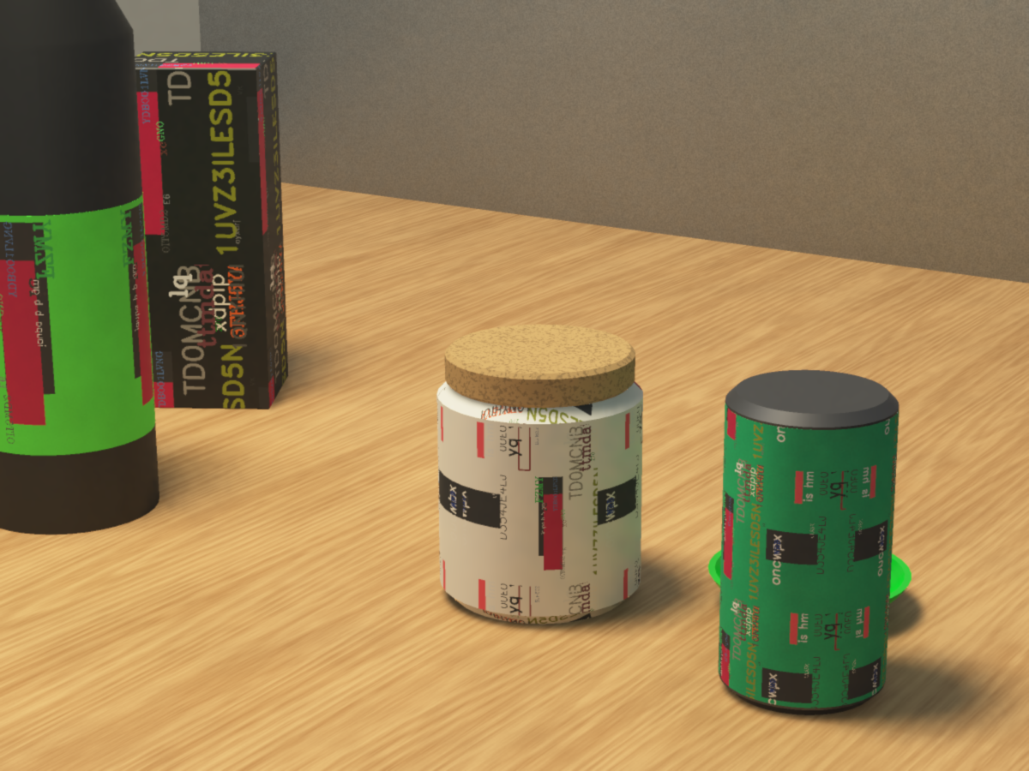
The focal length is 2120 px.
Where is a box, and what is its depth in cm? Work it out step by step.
Location: (213, 227)
Edge pixels: (205, 52), (218, 408)
Apparent span = √((218 − 205)² + (408 − 52)²) = 356 px
Actual span ≈ 20.0 cm
Distance = focal length × actual span ÷ apparent span = 2120 × 20.0 ÷ 356 = 119.1 cm
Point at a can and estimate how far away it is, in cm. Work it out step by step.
Location: (807, 540)
Edge pixels: (802, 714), (813, 370)
Apparent span = √((813 − 802)² + (714 − 370)²) = 344 px
Actual span ≈ 13.3 cm
Distance = focal length × actual span ÷ apparent span = 2120 × 13.3 ÷ 344 = 82.0 cm
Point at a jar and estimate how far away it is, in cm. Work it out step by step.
Location: (540, 473)
Edge pixels: (540, 325), (540, 623)
Apparent span = 623 − 325 = 298 px
Actual span ≈ 13.3 cm
Distance = focal length × actual span ÷ apparent span = 2120 × 13.3 ÷ 298 = 94.6 cm
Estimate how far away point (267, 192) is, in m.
1.180
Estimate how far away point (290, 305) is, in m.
1.422
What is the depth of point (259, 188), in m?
1.160
